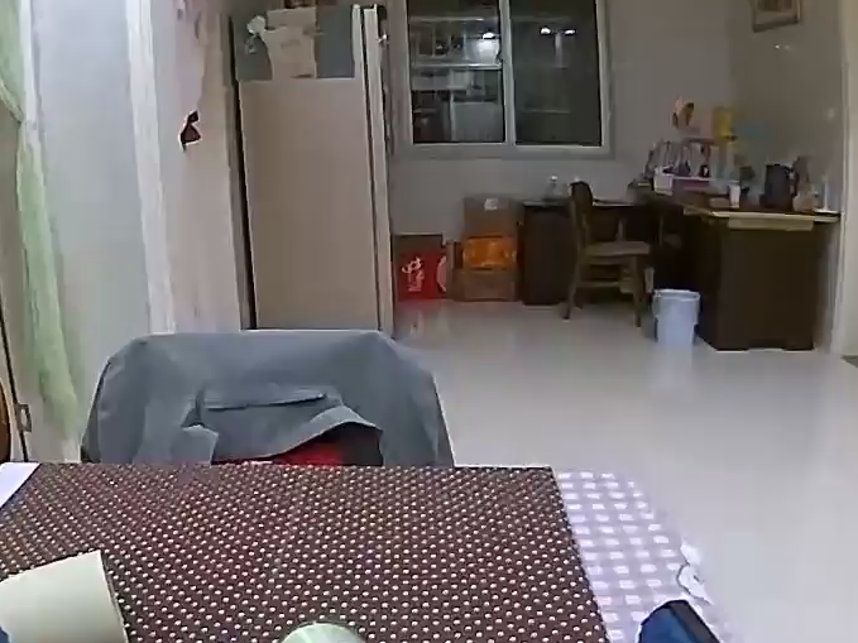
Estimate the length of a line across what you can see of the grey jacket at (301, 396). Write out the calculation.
True span: about 49.9 cm
Edges: (96, 394), (438, 398)
Span in the image = sqrt((438 - 96)^2 + (398 - 394)^2) = 342 px
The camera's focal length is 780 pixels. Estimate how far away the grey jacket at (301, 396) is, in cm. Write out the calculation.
Distance = focal length * true span / span in the image = 780 * 49.9 / 342 = 113.8 cm
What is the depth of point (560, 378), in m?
3.281
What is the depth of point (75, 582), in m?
0.527
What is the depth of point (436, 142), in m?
4.867
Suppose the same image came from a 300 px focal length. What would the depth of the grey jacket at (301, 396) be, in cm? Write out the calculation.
Distance = focal length * true span / span in the image = 300 * 49.9 / 342 = 43.8 cm
